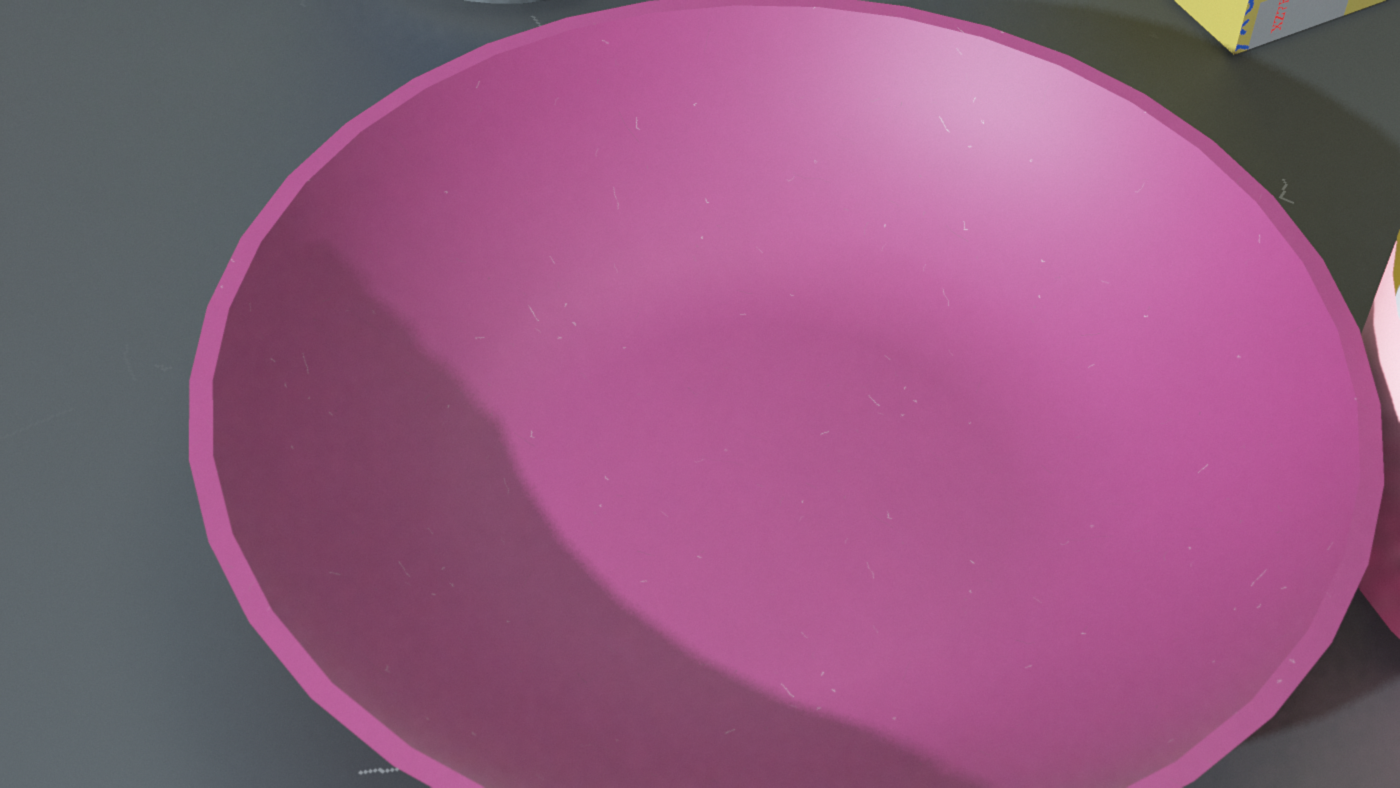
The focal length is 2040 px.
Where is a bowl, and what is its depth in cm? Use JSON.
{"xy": [784, 415], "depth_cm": 30.2}
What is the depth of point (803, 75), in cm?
32.4
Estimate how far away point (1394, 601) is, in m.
0.28
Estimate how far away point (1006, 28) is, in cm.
37.1
